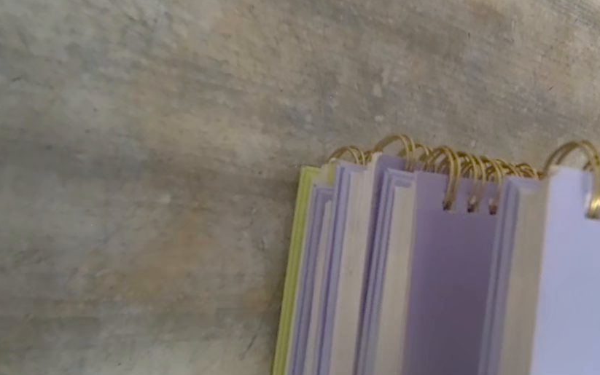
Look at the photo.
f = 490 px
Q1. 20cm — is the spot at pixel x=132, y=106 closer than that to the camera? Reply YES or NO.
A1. YES

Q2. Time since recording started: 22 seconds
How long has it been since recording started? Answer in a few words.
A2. 22 seconds

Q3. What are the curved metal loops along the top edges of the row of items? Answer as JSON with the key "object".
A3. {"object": "spiral binding rings"}

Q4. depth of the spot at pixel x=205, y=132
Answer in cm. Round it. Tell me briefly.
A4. Approximately 14cm.

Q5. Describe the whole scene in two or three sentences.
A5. Several spiral-bound items, mostly lavender with a yellow-green one at the left end, stand in a row at the lower right. They are bound with gold-coloured wire rings along the top. Behind them is a mottled grey-brown surface with a weathered look.

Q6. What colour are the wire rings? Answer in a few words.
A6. Gold

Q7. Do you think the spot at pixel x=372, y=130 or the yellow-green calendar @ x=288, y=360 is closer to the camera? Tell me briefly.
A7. It looks like the yellow-green calendar @ x=288, y=360 is nearer.

